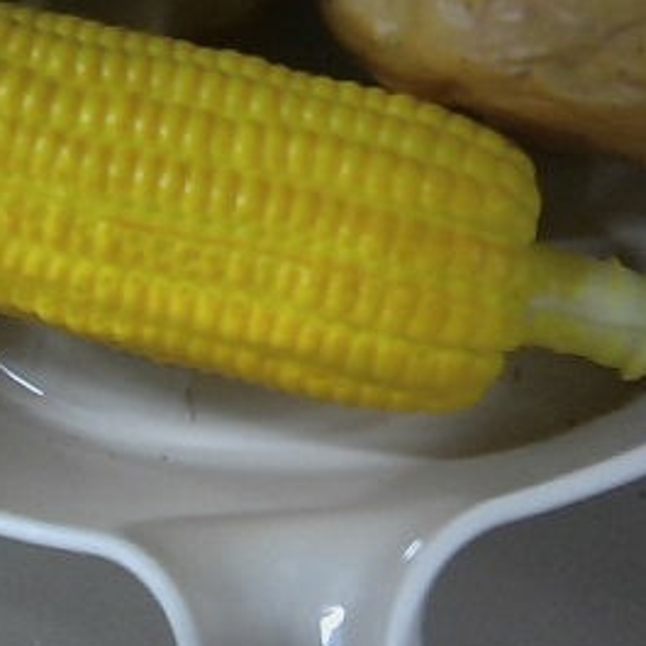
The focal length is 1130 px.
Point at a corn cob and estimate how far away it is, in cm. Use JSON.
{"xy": [208, 210], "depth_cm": 17.1}
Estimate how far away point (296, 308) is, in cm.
17.2
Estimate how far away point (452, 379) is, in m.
0.173
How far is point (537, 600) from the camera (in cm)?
21.9
